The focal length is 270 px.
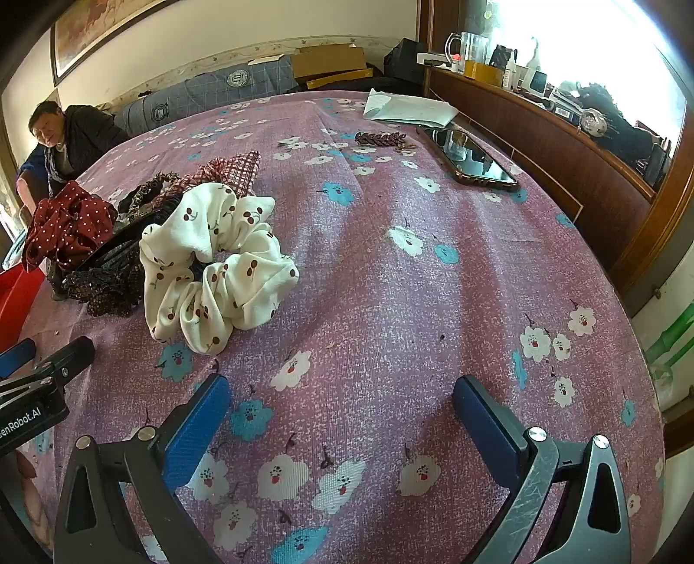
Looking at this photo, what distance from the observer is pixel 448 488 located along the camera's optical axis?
0.271 ft

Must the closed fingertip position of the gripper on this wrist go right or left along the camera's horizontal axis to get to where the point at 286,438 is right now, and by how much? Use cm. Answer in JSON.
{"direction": "left", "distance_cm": 2.4}

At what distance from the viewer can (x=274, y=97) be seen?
45.5 centimetres

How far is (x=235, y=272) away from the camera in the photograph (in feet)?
0.375

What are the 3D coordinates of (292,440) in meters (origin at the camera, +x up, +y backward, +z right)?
(-0.056, -0.094, -0.020)

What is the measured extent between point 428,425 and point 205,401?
0.295 feet

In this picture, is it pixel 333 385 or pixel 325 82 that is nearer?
pixel 333 385

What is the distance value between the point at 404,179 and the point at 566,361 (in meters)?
0.193

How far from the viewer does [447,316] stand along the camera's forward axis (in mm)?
133

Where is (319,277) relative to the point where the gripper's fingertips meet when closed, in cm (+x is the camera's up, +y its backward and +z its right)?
(4.9, -1.8, -1.4)

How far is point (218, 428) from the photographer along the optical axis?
3.81 inches

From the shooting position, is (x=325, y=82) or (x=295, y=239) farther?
(x=325, y=82)

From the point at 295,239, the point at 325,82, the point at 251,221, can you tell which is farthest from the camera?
the point at 325,82

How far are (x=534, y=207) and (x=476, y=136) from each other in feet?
0.670

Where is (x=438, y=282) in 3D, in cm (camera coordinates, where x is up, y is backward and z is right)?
(1.0, -14.7, 5.5)

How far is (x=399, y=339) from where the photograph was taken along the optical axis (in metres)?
0.125

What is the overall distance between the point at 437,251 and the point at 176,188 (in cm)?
20.0

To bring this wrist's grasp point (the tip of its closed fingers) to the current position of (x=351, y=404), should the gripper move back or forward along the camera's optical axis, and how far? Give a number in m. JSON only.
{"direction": "back", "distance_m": 0.025}

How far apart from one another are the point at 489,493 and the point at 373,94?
0.607 m

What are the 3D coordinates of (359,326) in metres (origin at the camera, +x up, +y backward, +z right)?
(-0.013, -0.127, 0.008)

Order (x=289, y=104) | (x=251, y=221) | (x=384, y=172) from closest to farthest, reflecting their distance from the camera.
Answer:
(x=251, y=221), (x=384, y=172), (x=289, y=104)

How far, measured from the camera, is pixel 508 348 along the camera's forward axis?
12.1cm

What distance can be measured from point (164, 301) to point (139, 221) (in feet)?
0.238

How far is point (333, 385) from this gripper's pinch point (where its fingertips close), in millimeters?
22

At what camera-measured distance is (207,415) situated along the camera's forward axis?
8.3 cm

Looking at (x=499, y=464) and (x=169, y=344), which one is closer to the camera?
(x=499, y=464)

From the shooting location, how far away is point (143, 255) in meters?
0.107
